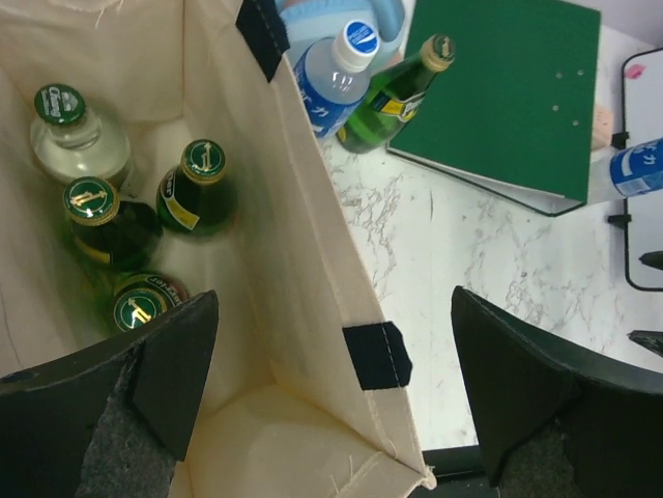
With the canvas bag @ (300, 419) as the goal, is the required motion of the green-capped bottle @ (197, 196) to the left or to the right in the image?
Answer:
right
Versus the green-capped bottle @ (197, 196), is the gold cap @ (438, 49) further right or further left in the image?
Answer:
right
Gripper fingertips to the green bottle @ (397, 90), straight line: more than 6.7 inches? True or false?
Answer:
true
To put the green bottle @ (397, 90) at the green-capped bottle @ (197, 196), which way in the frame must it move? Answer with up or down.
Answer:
down
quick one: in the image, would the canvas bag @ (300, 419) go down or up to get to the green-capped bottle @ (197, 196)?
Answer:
up
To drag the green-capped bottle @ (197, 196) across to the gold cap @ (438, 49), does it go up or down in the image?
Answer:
up
